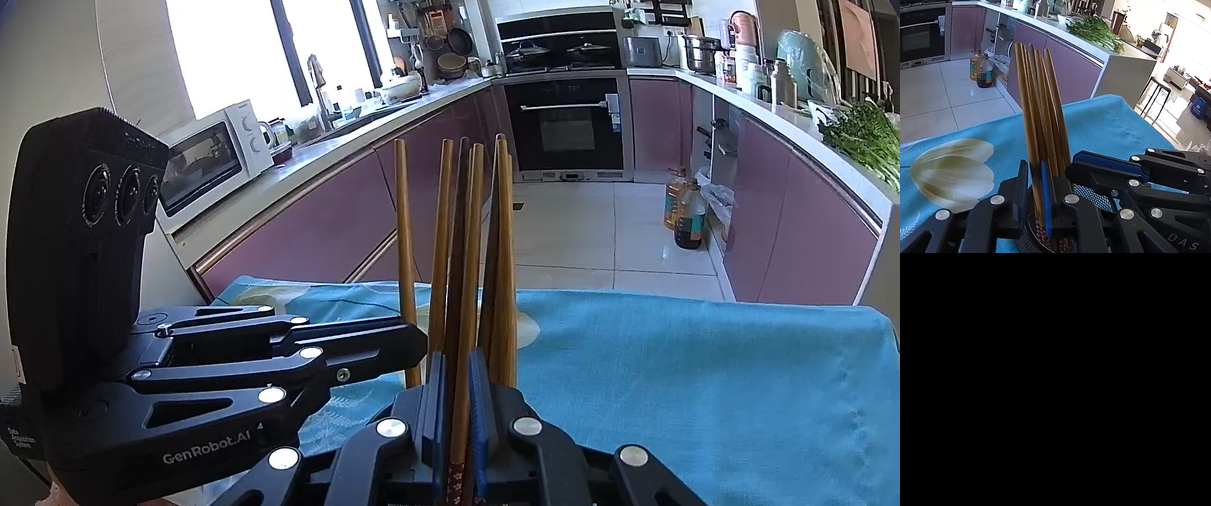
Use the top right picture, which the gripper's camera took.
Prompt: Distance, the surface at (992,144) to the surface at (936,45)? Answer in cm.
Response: 217.9

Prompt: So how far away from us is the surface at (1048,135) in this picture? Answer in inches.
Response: 5.5

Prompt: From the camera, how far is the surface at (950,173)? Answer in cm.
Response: 21.4

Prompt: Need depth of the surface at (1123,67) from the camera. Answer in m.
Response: 0.781

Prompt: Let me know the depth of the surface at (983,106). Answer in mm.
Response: 1471

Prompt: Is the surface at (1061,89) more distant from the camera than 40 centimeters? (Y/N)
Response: Y

